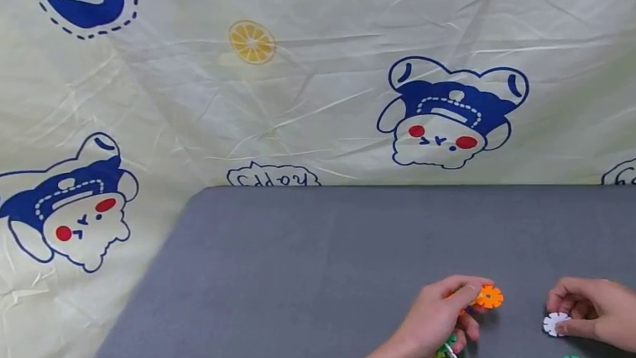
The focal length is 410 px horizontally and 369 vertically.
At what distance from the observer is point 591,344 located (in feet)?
1.402

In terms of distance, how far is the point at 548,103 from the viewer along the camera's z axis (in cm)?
50.5

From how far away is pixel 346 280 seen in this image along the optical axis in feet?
1.904

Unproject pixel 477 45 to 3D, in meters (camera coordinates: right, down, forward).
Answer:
(0.192, -0.177, 0.494)

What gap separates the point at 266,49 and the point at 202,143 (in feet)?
0.803

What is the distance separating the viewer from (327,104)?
60.8 centimetres

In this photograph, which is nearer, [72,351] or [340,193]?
[72,351]

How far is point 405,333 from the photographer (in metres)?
0.396

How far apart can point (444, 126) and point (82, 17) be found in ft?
1.591

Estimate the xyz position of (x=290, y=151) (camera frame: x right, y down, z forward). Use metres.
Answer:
(-0.044, -0.050, 0.704)

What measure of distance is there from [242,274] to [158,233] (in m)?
0.196

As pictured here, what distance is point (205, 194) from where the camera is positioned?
0.806m

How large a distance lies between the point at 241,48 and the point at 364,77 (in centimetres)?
16.5

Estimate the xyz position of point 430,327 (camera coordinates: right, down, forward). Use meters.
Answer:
(0.114, 0.168, 0.395)

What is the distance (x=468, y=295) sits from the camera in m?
0.422

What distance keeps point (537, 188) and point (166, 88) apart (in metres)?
0.600

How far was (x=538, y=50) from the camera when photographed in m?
0.467

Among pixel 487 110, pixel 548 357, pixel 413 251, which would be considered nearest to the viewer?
pixel 548 357

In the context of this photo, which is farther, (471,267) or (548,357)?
(471,267)

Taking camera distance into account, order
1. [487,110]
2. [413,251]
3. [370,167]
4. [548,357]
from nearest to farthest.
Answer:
[548,357], [487,110], [413,251], [370,167]

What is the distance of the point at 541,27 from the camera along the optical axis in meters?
0.449

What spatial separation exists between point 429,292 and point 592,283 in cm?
17.5

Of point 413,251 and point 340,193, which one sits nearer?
point 413,251
